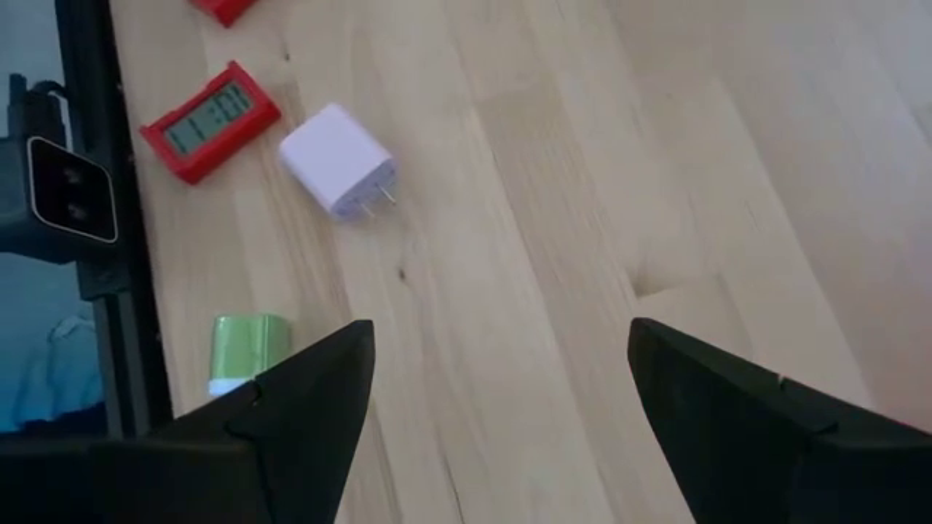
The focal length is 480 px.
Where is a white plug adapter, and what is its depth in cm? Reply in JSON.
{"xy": [331, 153], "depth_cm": 22.9}
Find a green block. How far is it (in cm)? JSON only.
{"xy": [251, 335], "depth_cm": 21.1}
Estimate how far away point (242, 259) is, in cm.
24.5
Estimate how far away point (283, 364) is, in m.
0.08
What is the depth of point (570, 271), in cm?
24.4
